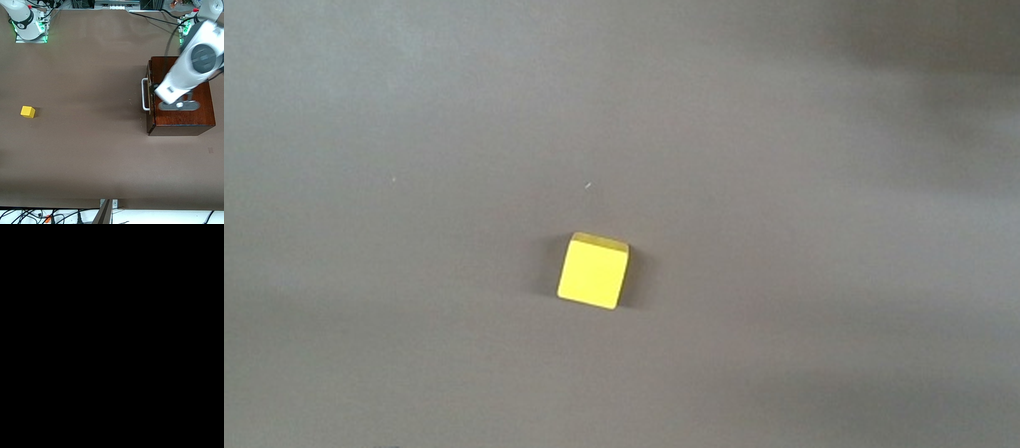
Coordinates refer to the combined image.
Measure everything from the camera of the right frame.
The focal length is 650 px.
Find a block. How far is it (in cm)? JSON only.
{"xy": [594, 270], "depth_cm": 53.5}
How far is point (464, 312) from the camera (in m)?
0.596
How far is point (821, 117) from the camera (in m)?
0.566
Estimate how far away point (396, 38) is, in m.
0.562
